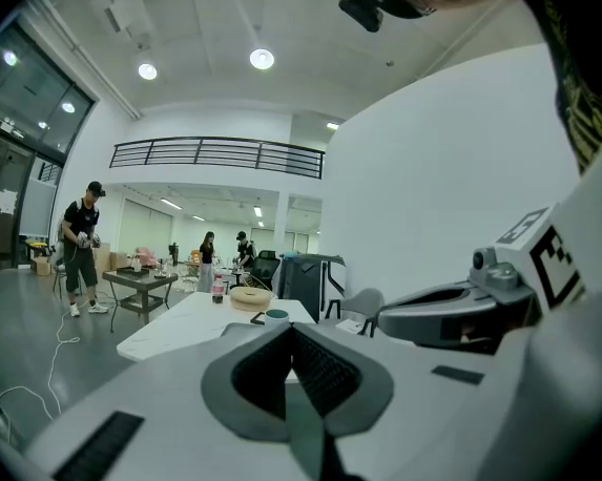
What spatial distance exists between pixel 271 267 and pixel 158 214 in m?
6.19

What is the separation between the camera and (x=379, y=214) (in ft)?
5.03

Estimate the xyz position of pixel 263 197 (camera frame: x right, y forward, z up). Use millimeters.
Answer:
(-991, 4061, 1136)

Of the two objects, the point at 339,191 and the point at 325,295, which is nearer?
the point at 325,295

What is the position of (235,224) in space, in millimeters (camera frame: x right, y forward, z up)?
(-2740, 6357, 704)

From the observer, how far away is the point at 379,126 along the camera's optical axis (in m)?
1.56

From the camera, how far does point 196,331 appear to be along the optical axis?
0.47 metres

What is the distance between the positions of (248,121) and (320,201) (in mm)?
2913

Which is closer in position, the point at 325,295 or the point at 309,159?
the point at 325,295

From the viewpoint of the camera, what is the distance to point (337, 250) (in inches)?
93.82

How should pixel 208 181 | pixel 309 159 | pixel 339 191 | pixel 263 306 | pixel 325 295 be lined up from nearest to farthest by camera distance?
pixel 263 306, pixel 325 295, pixel 339 191, pixel 208 181, pixel 309 159

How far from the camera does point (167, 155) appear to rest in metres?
3.04

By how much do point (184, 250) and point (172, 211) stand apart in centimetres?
177.8

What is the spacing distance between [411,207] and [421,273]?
52.0 cm

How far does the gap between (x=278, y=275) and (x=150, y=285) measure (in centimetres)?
192.8

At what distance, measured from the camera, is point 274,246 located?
320.8cm

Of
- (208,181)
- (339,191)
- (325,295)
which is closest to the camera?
(325,295)

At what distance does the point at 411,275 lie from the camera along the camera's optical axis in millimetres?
1063

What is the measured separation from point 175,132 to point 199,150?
1.15 metres

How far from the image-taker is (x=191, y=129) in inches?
127.01

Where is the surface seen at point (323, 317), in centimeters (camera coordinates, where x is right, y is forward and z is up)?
(25.4, 165.5, -85.8)

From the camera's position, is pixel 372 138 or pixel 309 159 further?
pixel 309 159

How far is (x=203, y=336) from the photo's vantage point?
17.62 inches
